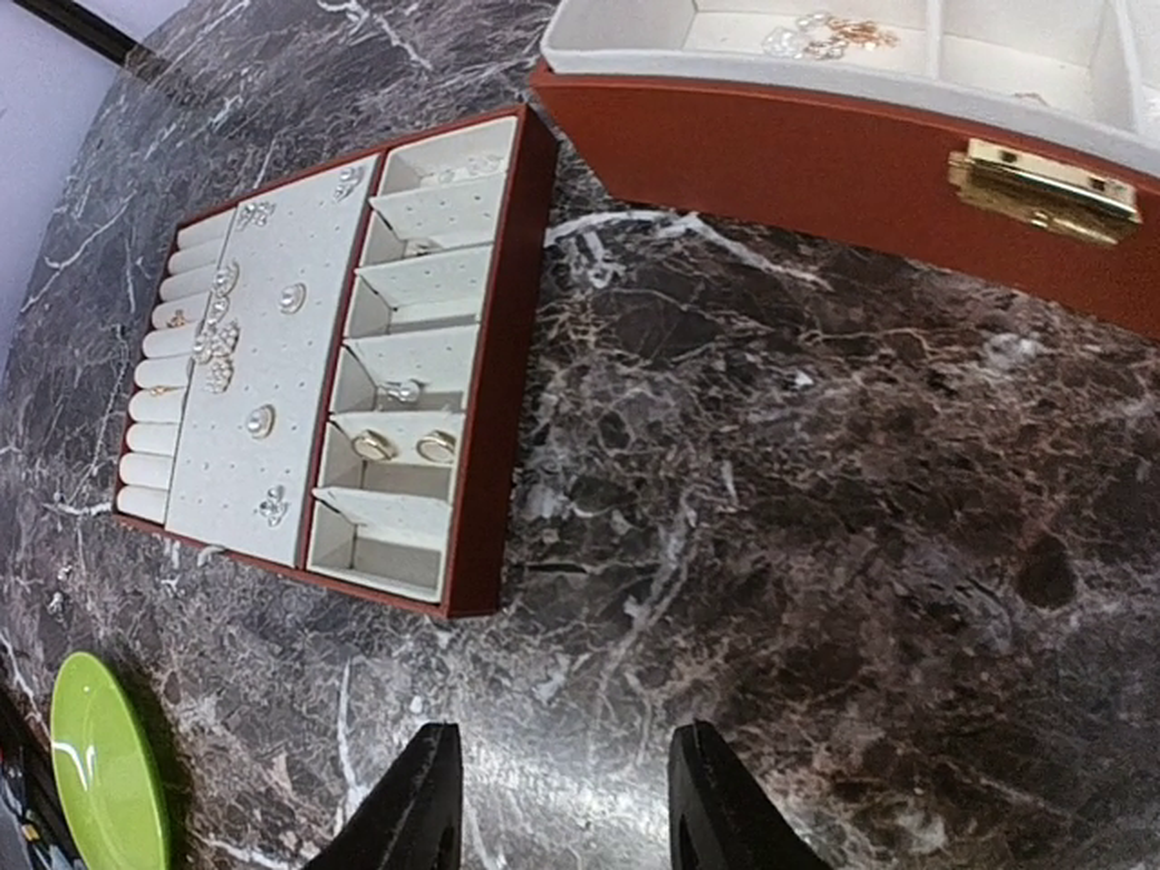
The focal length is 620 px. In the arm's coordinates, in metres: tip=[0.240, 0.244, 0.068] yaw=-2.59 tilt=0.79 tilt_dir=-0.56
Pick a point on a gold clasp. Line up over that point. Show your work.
Gold clasp: pixel (1077, 203)
Where the gripper would land: (664, 693)
Offset right in the image ≈ 0.100 m
Offset up in the image ≈ 0.088 m
Image right, in the arm's axes = (cos(yaw), sin(yaw)) = (cos(-2.59), sin(-2.59)) = (-0.852, -0.524)
Image up, in the arm's axes = (-sin(yaw), cos(yaw)) = (0.524, -0.852)
Move = offset right · image right + offset up · image up = 0.100 · (-0.852, -0.524) + 0.088 · (0.524, -0.852) = (-0.039, -0.127) m
Goal = tip + move = (0.240, 0.244) + (-0.039, -0.127) = (0.201, 0.117) m
Length of the move = √((-0.039)² + (-0.127)²) = 0.133 m
Already lined up (within 0.02 m)? 0.133 ≥ 0.02, so no
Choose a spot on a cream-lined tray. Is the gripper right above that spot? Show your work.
Cream-lined tray: pixel (328, 316)
Where the gripper would land: (664, 693)
Offset right in the image ≈ -0.102 m
Offset up in the image ≈ 0.113 m
Image right, in the arm's axes = (cos(yaw), sin(yaw)) = (cos(-2.59), sin(-2.59)) = (-0.852, -0.524)
Image up, in the arm's axes = (-sin(yaw), cos(yaw)) = (0.524, -0.852)
Move = offset right · image right + offset up · image up = -0.102 · (-0.852, -0.524) + 0.113 · (0.524, -0.852) = (0.146, -0.043) m
Goal = tip + move = (0.240, 0.244) + (0.146, -0.043) = (0.386, 0.201) m
Length of the move = √(0.146² + (-0.043)²) = 0.152 m
Lined up (within 0.02 m)? 0.152 ≥ 0.02, so no
